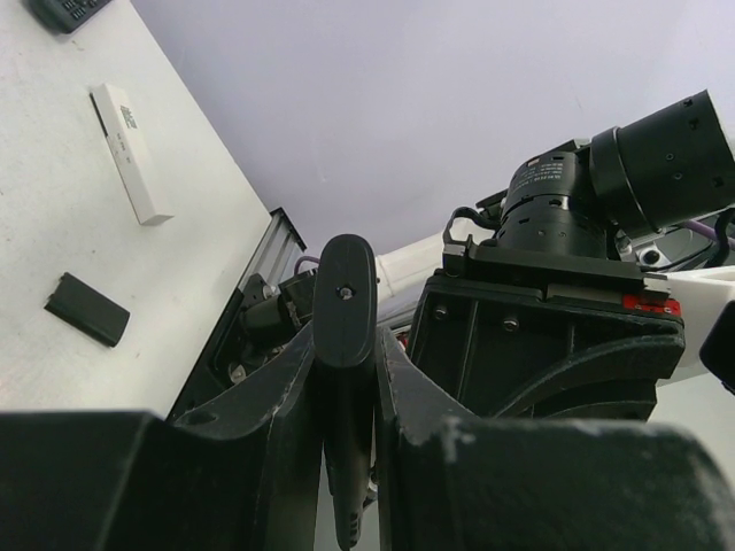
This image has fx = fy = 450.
Next, the distance between the white bar at (130, 149) and the black cover at (86, 308).
(1) 62.1cm
(2) 18.8cm
(3) 34.2cm
Answer: 2
Which one is more in the foreground, point (458, 381) or the white bar at (130, 149)?
(1) point (458, 381)
(2) the white bar at (130, 149)
Answer: 1
how much behind the black cover at (86, 308) is point (354, 146)
(1) 19.4cm
(2) 39.0cm
Answer: 2
Can you tell how far point (285, 246) is from the camera?
(1) 78.6cm
(2) 25.9cm
(3) 54.3cm
(4) 37.5cm
Answer: 1
does point (23, 102) exceed 70cm in distance from the camera
(1) No
(2) Yes
Answer: 1
point (353, 371) vs point (489, 414), which is further away
(1) point (489, 414)
(2) point (353, 371)
Answer: 1
